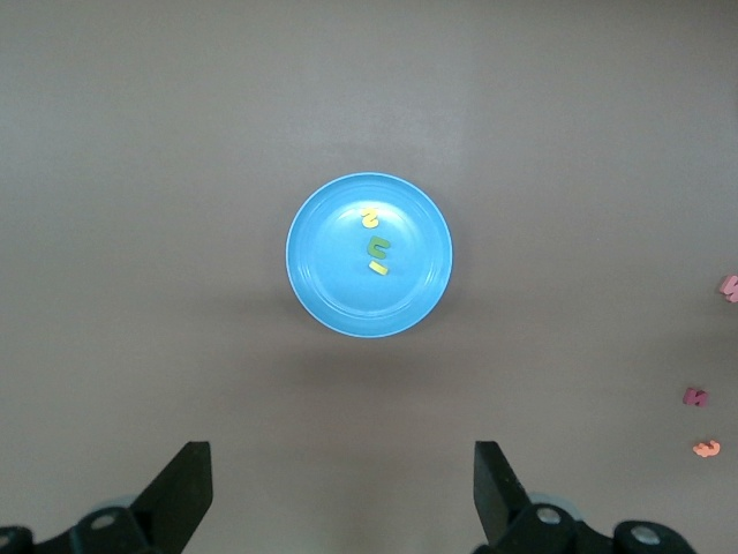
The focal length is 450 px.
The blue plate: more than 75 cm from the lens or not? True or false?
false
